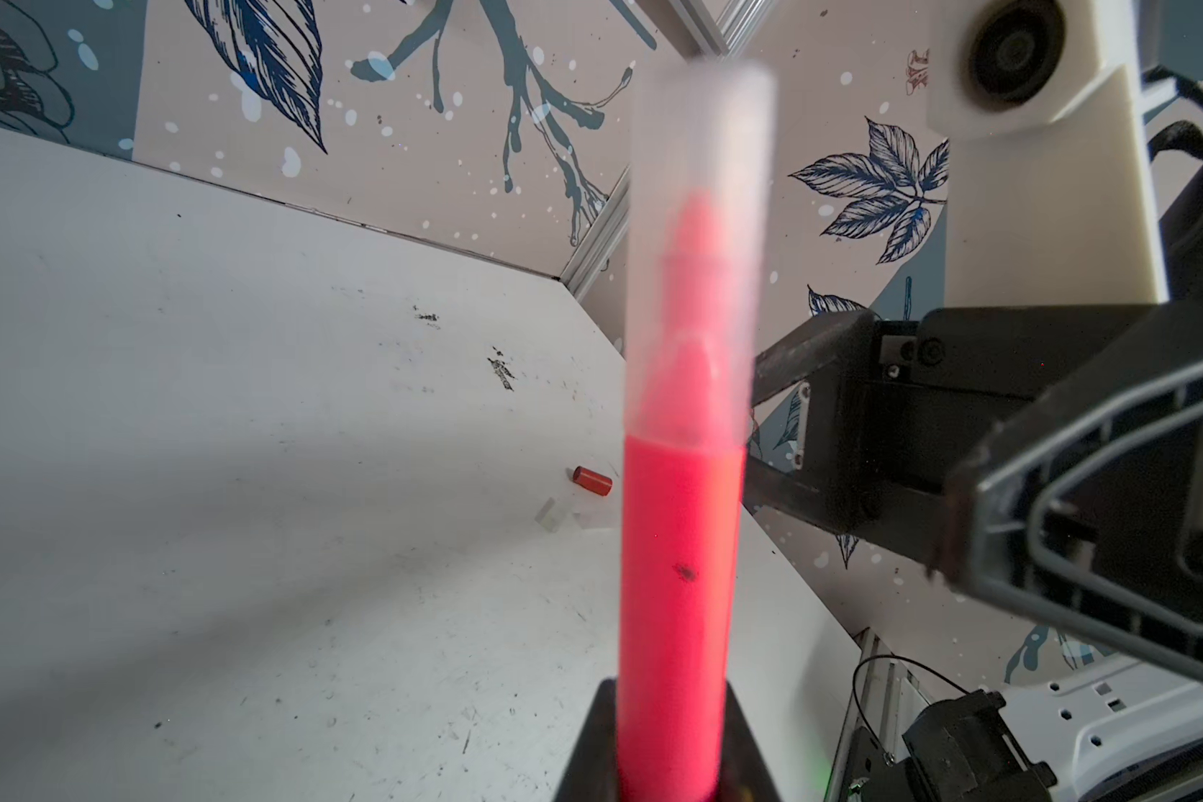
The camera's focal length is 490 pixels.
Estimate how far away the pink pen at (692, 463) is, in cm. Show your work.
Actual size ≈ 1.4 cm
Edges: (625, 458), (743, 467)
Size in pixels = sqrt((743 - 625)^2 + (467 - 458)^2) = 118 px
Depth = focal length * actual size / size in pixels = 490 * 1.4 / 118 = 5.8 cm
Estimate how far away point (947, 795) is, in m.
0.348
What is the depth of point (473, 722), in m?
0.273
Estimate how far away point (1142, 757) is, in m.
0.320
